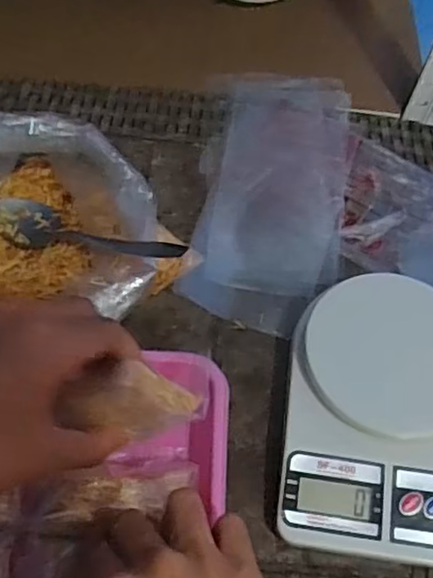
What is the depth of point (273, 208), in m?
0.475
